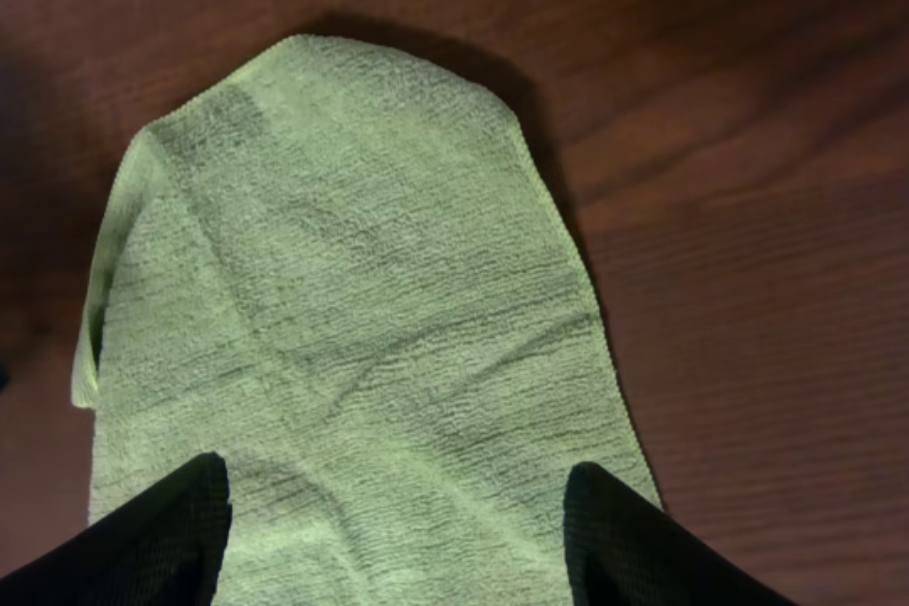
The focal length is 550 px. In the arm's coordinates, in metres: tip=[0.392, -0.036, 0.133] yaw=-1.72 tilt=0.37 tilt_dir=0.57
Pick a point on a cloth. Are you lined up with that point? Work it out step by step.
Cloth: at (342, 327)
Going straight down, the gripper lands at: (479, 338)
Gap right in the picture ≈ -0.062 m
Gap up in the picture ≈ 0.000 m
Picture right, in the arm's axes = (cos(yaw), sin(yaw)) = (cos(-1.72), sin(-1.72)) = (-0.149, -0.989)
Picture up, in the arm's axes = (-sin(yaw), cos(yaw)) = (0.989, -0.149)
Move = gap right · picture right + gap up · picture up = -0.062 · (-0.149, -0.989) + 0.000 · (0.989, -0.149) = (0.009, 0.061) m
New position = tip + move = (0.392, -0.036) + (0.009, 0.061) = (0.401, 0.025) m
Distance to move = √(0.009² + 0.061²) = 0.062 m
Lined up (within 0.02 m)? 0.062 ≥ 0.02, so no
